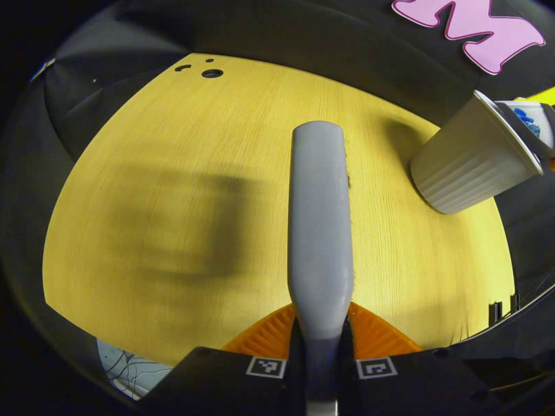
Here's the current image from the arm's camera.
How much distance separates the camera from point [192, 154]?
It's about 332 mm away.
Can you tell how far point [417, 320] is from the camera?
Its depth is about 274 mm.
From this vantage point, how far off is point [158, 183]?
Close to 299 mm.
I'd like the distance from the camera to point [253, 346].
The camera is 87 mm from point [253, 346].
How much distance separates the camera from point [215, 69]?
I'd estimate 449 mm.
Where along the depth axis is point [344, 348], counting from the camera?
82 mm, roughly.
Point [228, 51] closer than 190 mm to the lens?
No
